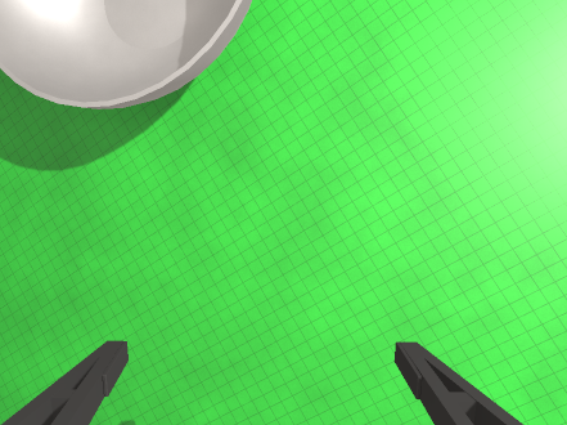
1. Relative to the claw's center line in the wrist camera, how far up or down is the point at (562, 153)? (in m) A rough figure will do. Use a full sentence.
In tool coordinates, the vertical delta from the gripper's pointing axis to the point at (562, 153) is 0.05 meters up.
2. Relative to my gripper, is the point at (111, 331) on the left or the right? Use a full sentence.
Compared with the jaws, the point at (111, 331) is off to the left.
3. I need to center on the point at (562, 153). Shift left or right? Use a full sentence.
The side of the gripper that the point at (562, 153) is on is the right.
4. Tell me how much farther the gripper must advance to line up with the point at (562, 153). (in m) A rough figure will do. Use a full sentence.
Along where the gripper points, the separation between its tips and the point at (562, 153) is 0.15 meters.
